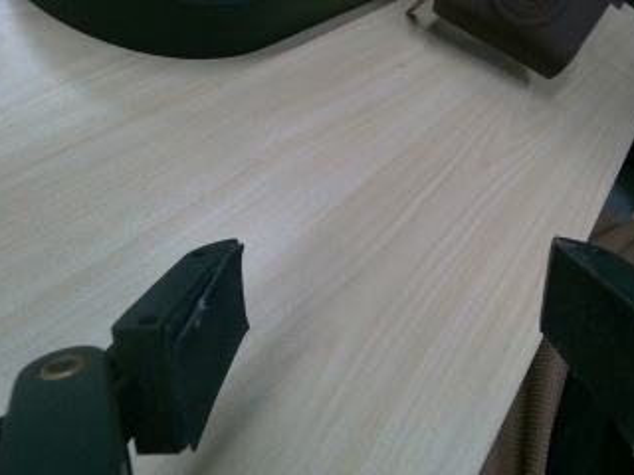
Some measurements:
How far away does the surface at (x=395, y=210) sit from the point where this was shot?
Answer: 20.0 centimeters.
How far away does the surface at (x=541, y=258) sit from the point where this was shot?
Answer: 21.2 centimeters.
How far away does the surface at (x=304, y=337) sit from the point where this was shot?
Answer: 15.6 centimeters.
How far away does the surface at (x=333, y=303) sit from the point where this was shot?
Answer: 16.7 centimeters.
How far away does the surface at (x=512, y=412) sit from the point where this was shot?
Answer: 20.9 centimeters.
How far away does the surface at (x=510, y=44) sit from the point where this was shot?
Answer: 26.3 centimeters.
